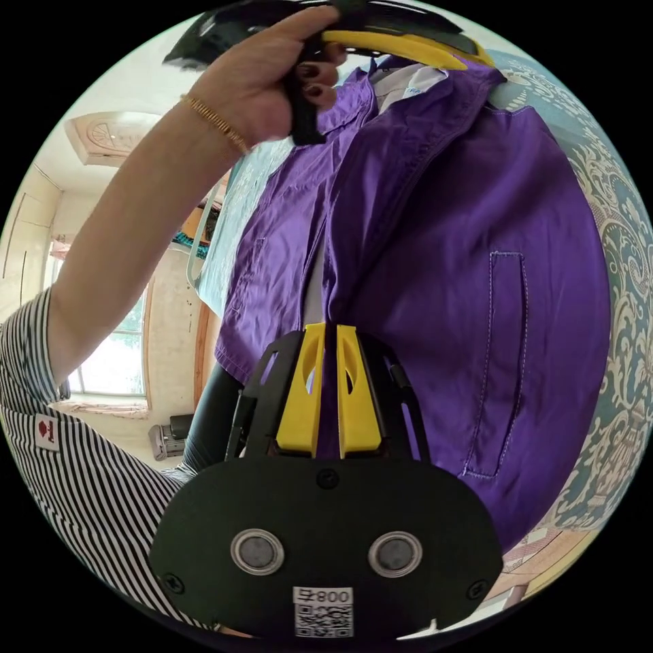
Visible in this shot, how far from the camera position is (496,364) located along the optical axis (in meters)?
0.10

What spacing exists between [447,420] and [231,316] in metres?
0.43

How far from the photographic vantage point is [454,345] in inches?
4.80

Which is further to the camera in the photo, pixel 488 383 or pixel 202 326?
pixel 202 326

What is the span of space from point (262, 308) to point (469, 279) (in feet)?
0.97

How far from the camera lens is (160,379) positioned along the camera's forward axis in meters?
2.25

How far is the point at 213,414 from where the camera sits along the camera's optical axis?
309 mm

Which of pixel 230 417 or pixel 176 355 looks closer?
pixel 230 417

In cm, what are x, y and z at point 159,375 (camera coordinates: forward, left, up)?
(224.3, 266.2, -69.0)

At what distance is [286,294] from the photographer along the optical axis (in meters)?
0.28

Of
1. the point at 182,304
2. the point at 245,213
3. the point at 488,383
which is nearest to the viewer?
the point at 488,383

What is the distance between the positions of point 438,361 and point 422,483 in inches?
4.16

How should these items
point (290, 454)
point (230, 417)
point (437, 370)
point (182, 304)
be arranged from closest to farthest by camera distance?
1. point (290, 454)
2. point (437, 370)
3. point (230, 417)
4. point (182, 304)

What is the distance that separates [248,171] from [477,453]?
1031 millimetres

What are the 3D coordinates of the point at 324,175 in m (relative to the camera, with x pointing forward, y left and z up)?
(0.255, 0.007, 0.258)

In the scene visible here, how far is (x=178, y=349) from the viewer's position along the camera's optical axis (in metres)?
2.43

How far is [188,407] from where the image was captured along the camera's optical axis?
8.819 feet

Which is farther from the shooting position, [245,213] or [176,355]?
[176,355]

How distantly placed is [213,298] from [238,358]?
40.8 cm

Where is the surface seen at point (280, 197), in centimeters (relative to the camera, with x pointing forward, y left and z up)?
(32.4, 9.8, 27.0)

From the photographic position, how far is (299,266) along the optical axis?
25.9cm

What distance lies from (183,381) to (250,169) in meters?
3.25

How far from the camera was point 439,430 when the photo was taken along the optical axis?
12.0cm
